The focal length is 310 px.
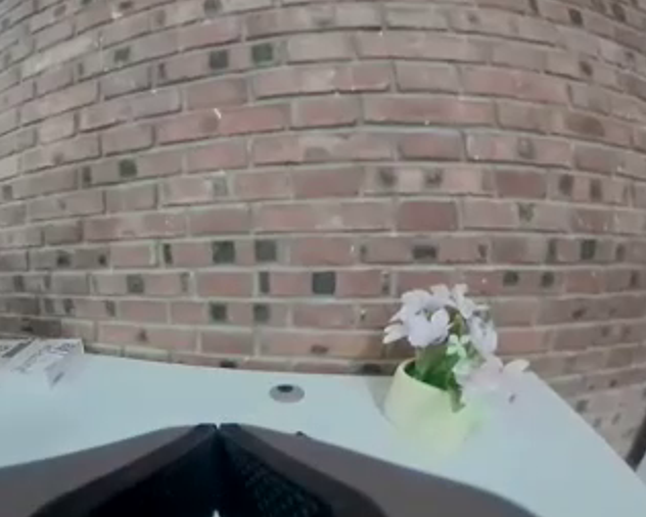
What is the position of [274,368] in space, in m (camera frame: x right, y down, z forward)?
(-0.086, 0.216, 0.576)

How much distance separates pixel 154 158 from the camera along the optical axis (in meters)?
0.499

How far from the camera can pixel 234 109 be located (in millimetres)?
498

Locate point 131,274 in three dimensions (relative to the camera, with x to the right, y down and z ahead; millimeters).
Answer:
(-377, 30, 530)

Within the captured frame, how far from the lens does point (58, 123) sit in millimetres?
466

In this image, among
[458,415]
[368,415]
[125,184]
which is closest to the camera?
[458,415]

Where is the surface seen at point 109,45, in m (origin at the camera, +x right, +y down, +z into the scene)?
(-0.395, -0.451, 0.452)

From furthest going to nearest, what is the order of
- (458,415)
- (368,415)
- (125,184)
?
(125,184), (368,415), (458,415)

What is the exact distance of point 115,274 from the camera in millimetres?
527

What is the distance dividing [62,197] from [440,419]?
792mm

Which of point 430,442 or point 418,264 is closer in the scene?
point 430,442

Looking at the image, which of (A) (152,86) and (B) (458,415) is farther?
(A) (152,86)

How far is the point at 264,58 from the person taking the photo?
487 mm

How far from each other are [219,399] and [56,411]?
0.279 meters

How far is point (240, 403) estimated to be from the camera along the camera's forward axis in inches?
17.62

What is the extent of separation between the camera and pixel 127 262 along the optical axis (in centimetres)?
52.6

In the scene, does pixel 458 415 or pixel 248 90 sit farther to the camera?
pixel 248 90

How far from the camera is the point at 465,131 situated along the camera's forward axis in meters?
0.529

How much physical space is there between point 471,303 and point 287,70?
46.8cm

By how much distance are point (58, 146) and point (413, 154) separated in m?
0.709

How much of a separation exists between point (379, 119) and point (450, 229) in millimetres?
222

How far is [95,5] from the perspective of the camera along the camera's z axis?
43.1cm

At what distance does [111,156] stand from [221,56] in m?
0.289
